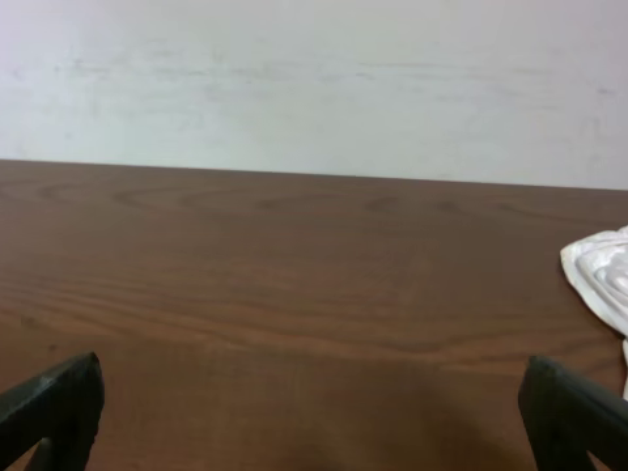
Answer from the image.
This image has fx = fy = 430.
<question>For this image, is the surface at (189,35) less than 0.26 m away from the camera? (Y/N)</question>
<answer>N.</answer>
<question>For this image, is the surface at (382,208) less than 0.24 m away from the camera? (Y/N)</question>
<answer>N.</answer>
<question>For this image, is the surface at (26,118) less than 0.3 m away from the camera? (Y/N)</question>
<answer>N.</answer>
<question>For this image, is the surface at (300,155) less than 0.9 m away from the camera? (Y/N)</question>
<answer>Y.</answer>
